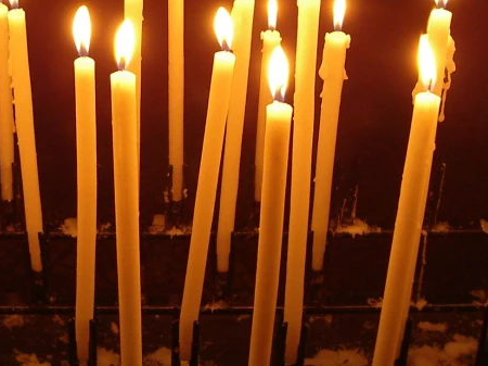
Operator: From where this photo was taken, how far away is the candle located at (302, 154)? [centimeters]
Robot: 67 centimeters
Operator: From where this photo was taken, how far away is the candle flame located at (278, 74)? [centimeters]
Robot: 59 centimeters
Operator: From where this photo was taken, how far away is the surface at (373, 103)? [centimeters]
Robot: 89 centimeters
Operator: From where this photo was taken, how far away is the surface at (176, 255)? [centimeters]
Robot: 81 centimeters
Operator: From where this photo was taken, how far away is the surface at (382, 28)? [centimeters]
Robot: 86 centimeters
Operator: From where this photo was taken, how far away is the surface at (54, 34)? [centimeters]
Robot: 88 centimeters
